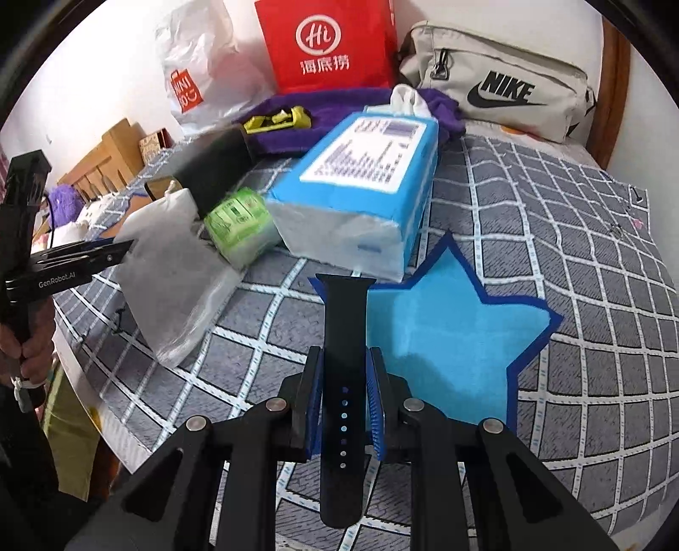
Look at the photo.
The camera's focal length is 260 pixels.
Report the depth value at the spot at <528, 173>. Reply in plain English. Seen from the camera, the spot at <528, 173> lies at a depth of 23.3 centimeters.
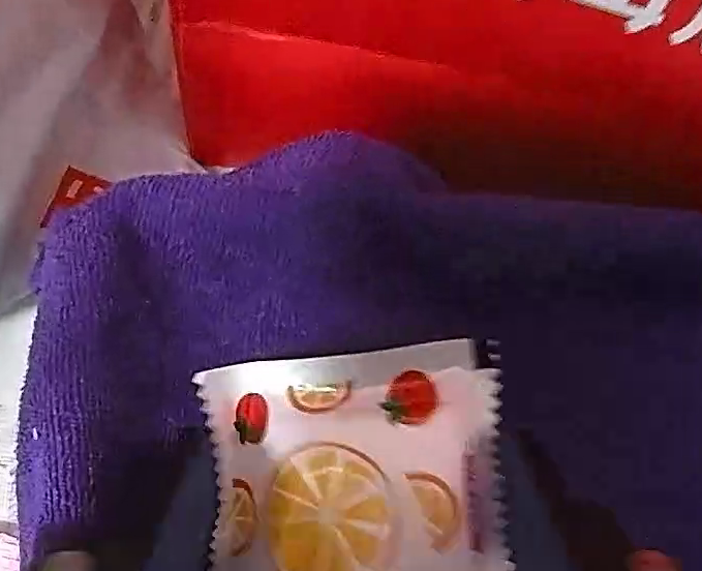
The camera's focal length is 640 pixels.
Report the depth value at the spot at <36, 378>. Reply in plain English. Seen from the camera, the spot at <36, 378> lies at a depth of 10.4 centimeters.
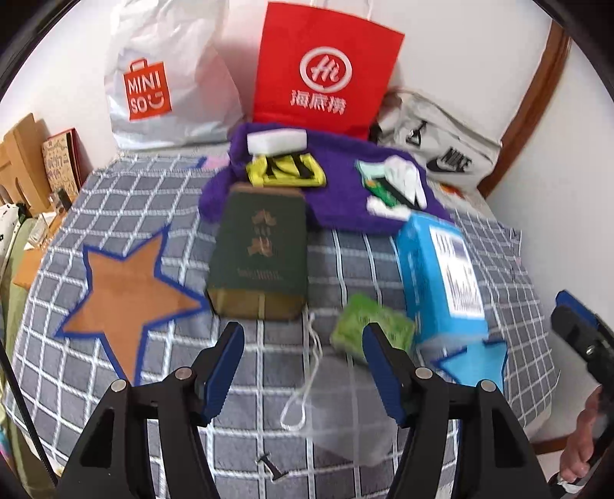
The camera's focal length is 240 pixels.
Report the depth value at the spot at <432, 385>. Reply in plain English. Seen from the camera, the spot at <432, 385> lies at a depth of 6.4 centimeters.
